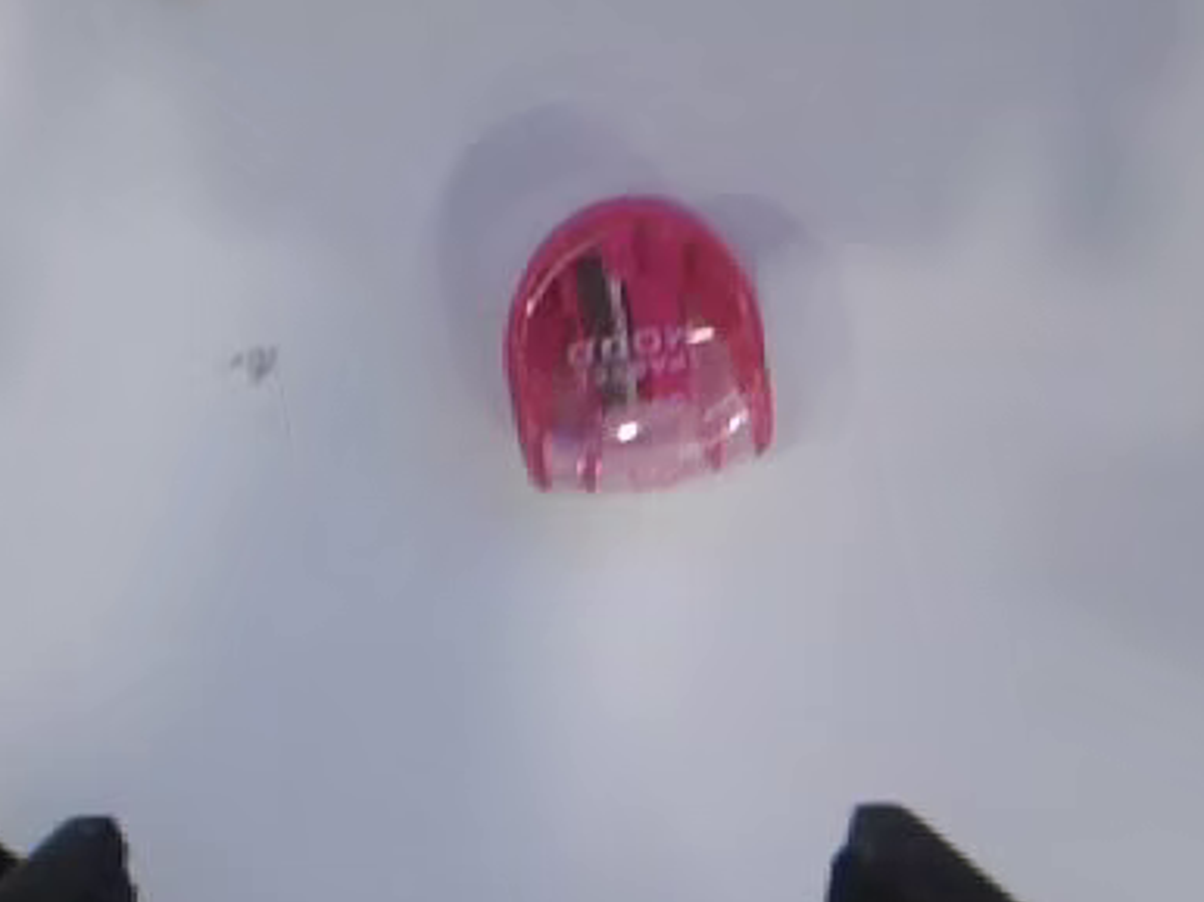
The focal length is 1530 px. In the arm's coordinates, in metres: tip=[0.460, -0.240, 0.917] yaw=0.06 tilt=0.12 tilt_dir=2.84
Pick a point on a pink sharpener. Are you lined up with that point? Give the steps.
Pink sharpener: pixel (634, 348)
Spot straight below the gripper: (538, 439)
Gap right in the image ≈ 0.013 m
Gap up in the image ≈ 0.013 m
Image right, in the arm's axes = (cos(yaw), sin(yaw)) = (cos(0.06), sin(0.06)) = (0.998, 0.060)
Image up, in the arm's axes = (-sin(yaw), cos(yaw)) = (-0.060, 0.998)
Move = gap right · image right + gap up · image up = 0.013 · (0.998, 0.060) + 0.013 · (-0.060, 0.998) = (0.012, 0.014) m
Goal = tip + move = (0.460, -0.240) + (0.012, 0.014) = (0.472, -0.226) m
Distance to move = √(0.012² + 0.014²) = 0.018 m
Lined up (within 0.02 m)? 0.018 < 0.02, so yes
